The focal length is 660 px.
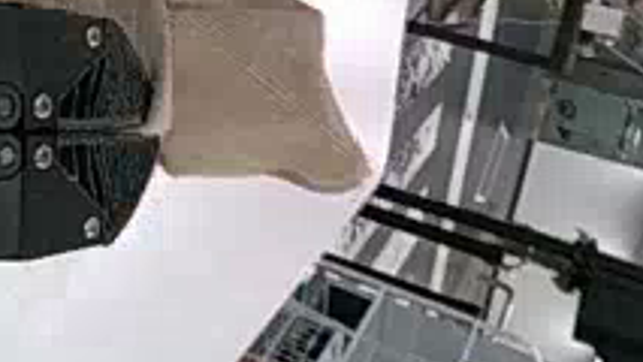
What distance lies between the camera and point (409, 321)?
8.144ft

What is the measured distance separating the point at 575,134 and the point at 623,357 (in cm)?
990.8

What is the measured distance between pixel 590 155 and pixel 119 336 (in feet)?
38.282

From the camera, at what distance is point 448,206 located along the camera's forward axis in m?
2.154

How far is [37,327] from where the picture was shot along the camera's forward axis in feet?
1.212

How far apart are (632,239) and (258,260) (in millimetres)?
10486

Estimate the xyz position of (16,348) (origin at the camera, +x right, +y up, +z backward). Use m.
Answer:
(-0.157, -0.086, -0.361)

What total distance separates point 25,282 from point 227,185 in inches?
7.22

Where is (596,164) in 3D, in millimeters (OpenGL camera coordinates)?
(4734, 283, -10933)

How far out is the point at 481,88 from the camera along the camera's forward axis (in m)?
6.224

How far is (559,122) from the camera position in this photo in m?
11.135

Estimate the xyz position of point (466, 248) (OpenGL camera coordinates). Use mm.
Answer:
(545, -252, -2445)

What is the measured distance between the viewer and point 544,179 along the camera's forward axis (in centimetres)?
1084.2

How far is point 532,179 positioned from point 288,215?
426.32 inches

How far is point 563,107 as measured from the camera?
11.043 meters

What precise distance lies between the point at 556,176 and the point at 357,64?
35.808 feet

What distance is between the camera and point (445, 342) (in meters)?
2.398

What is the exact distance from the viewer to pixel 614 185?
34.754 feet
